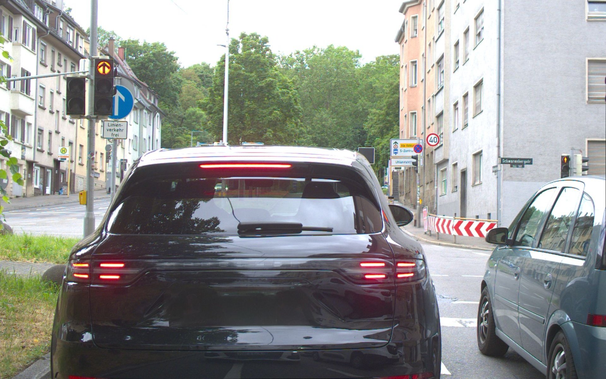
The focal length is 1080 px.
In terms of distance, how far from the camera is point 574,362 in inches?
254

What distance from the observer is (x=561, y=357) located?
6.74 m

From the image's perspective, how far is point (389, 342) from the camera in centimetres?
493

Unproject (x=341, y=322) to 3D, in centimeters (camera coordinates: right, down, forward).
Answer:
(18, 61, 486)

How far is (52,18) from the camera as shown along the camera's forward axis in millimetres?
76268

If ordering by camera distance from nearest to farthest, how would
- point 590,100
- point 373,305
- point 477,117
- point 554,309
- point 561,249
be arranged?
1. point 373,305
2. point 554,309
3. point 561,249
4. point 590,100
5. point 477,117

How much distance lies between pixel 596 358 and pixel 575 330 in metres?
0.31

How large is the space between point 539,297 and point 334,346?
2935 millimetres

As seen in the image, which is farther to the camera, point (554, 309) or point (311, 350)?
point (554, 309)

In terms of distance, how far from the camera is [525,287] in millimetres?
7947

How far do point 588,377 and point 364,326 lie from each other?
1.95m

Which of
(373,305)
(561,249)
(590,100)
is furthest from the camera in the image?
(590,100)

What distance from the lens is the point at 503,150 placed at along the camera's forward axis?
37.9 m

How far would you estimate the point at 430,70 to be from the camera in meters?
62.7

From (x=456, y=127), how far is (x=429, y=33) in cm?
1556

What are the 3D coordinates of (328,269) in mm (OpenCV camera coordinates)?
(126, 378, 4927)

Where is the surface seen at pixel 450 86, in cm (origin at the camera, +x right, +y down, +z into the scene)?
(731, -480, 5281)

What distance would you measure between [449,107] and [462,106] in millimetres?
3114

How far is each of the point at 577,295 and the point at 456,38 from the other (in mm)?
44761

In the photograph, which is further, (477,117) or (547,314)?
(477,117)

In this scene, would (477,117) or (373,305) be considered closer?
(373,305)

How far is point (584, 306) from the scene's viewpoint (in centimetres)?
632

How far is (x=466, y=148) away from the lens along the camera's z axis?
1871 inches
